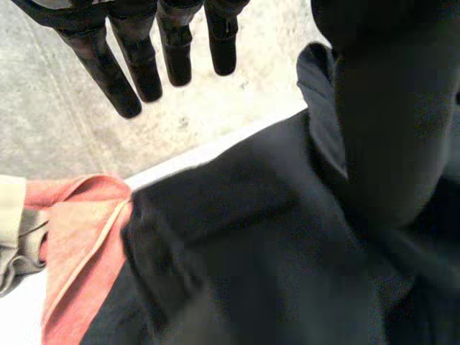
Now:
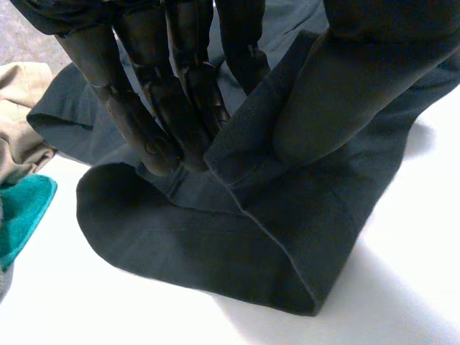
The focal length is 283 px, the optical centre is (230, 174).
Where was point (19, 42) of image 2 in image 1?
[16, 136]
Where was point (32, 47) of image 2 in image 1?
[29, 143]
